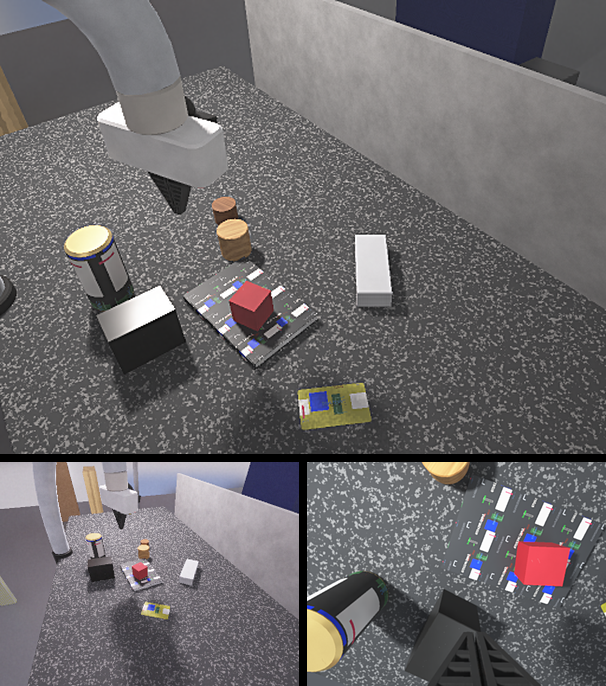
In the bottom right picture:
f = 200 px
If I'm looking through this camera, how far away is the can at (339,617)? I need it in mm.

Approximately 178 millimetres.

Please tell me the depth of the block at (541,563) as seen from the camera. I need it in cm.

Approximately 21.1 centimetres.

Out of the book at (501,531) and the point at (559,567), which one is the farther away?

The book at (501,531).

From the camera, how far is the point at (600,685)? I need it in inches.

Approximately 12.8 inches.

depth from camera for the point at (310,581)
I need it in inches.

Approximately 11.2 inches.

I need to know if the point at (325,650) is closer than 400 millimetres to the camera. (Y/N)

Y.

